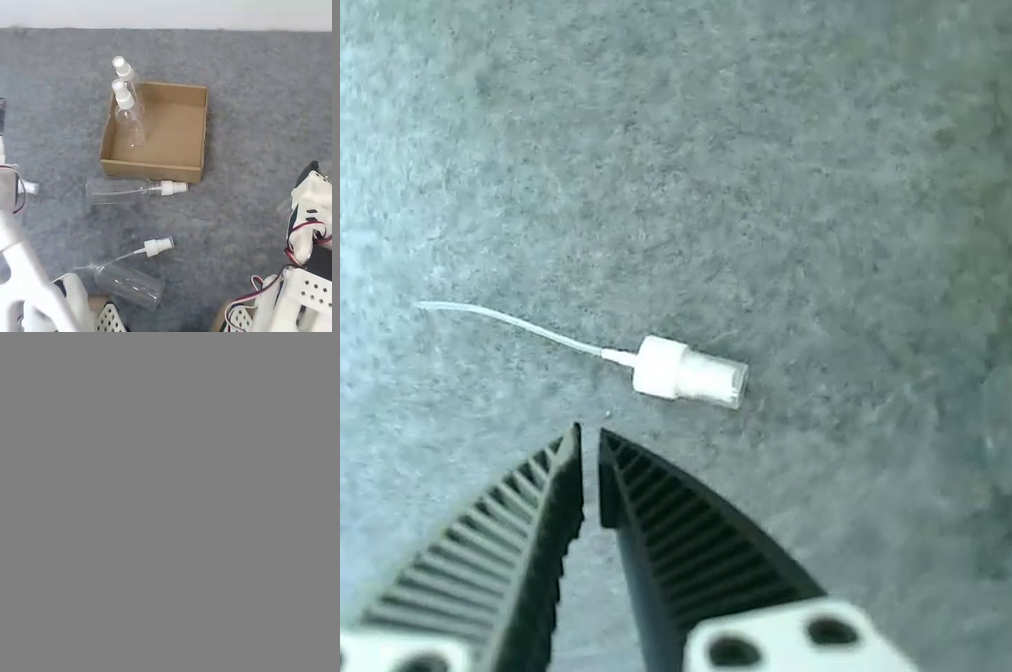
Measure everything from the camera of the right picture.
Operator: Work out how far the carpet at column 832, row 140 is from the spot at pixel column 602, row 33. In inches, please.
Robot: That's roughly 4.6 in.
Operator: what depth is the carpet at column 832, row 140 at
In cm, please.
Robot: The carpet at column 832, row 140 sits about 25.7 cm away.
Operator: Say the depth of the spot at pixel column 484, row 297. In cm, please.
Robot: About 28.2 cm from the camera.
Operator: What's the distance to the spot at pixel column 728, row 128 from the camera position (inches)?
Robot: Maybe 10.5 in.
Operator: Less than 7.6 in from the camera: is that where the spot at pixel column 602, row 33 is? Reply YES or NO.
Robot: NO
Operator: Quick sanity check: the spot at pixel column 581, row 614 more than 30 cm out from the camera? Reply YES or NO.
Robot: NO
